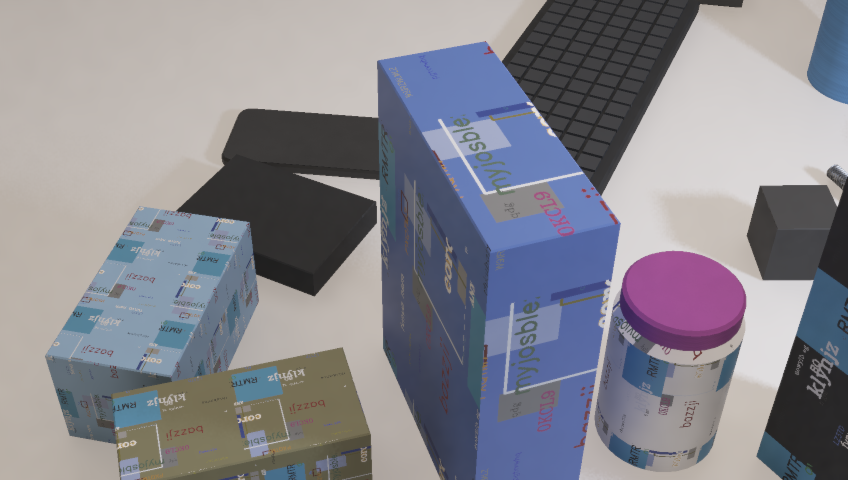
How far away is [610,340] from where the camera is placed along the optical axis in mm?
619

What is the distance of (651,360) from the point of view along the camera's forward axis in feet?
1.936

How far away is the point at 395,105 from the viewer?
563mm

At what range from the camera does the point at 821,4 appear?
1063mm

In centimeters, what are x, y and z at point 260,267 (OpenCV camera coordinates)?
(-11.1, 1.9, 76.6)

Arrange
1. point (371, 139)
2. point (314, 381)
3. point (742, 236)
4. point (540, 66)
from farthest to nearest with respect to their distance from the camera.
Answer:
point (540, 66)
point (371, 139)
point (742, 236)
point (314, 381)

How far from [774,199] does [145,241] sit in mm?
418

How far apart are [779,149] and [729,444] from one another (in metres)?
0.311

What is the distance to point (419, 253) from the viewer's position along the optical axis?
58.0cm

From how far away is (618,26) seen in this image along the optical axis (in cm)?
99.6

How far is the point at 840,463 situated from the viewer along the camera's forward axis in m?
0.600

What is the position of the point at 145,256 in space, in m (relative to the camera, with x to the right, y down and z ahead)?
(-0.169, 0.010, 0.682)

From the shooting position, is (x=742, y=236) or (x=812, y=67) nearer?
(x=742, y=236)

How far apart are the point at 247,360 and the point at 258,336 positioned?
0.022 m

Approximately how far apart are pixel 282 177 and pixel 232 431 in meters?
0.284

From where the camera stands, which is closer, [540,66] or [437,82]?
[437,82]

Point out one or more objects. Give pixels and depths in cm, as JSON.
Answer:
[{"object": "box", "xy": [154, 314], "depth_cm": 64.5}, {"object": "cube", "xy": [790, 230], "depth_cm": 74.4}]

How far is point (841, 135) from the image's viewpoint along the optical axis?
0.904 metres
